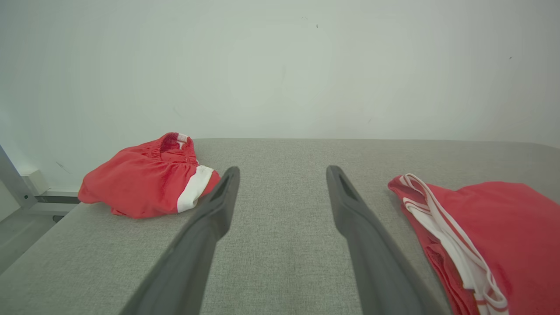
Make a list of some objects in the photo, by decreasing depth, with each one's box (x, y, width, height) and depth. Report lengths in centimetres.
red folded cloth: [78, 133, 142, 85]; 26.8 cm
red folded cloth: [388, 174, 172, 141]; 19.8 cm

